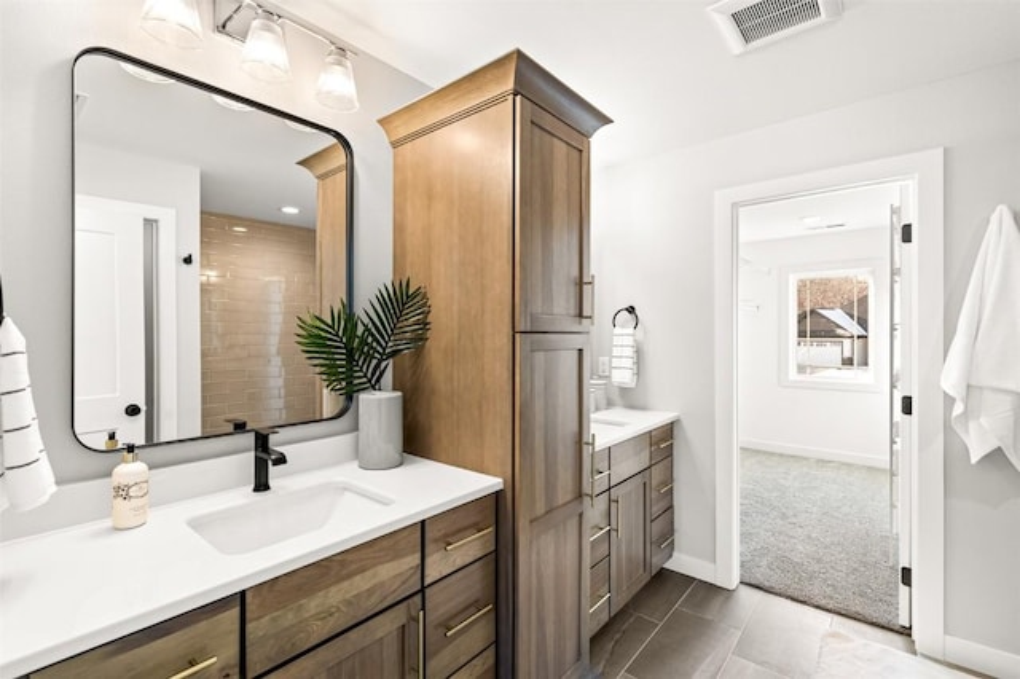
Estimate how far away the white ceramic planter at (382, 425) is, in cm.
164.8
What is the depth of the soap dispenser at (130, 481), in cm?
116.4
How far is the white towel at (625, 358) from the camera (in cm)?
296.9
